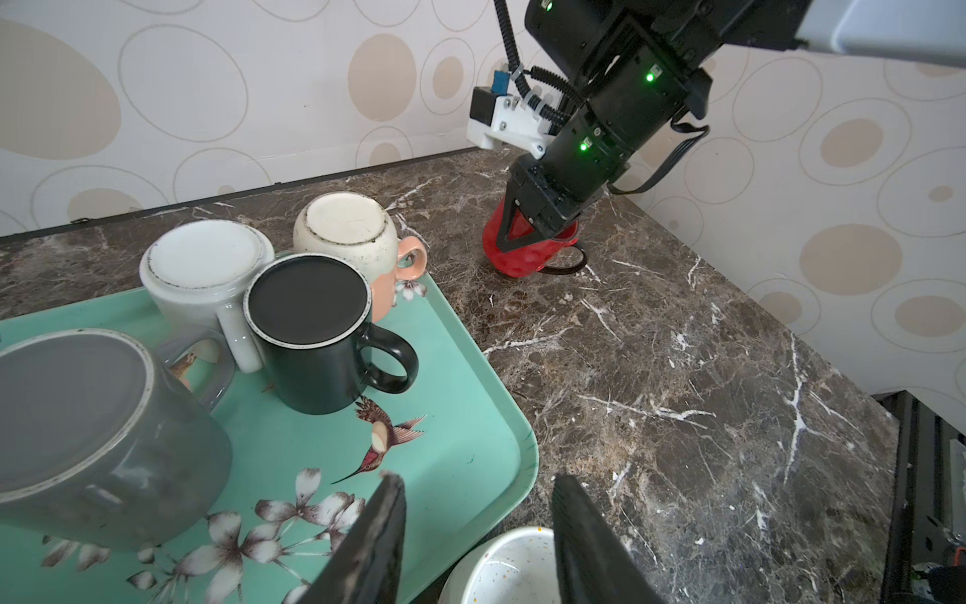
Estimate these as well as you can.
Operator: To widen the gap between the red mug at (528, 258) and the black mug at (310, 294) by moving only the black mug at (310, 294), should it be shoved right or left in the image?
(A) right (B) left
Robot: (B)
Operator: Measuring the gap starting at the gripper and ending at the peach-handled mug at (343, 225), which direction would the ruler point, from the camera's view, right or left?
(A) left (B) right
Robot: (A)
Operator: From the middle of the image, which direction, right or left, should a sideways sweep go so that it meets the black mug at (310, 294) on its way to the border?
(A) left (B) right
Robot: (A)
Operator: An arrow drawn on the photo from the red mug at (528, 258) to the peach-handled mug at (343, 225) points which way horizontally, left or right?
(A) left (B) right
Robot: (A)
Operator: In the camera's view, which direction should the gripper travel to get farther from the grey mug at (115, 447), left or right?
(A) left (B) right
Robot: (B)
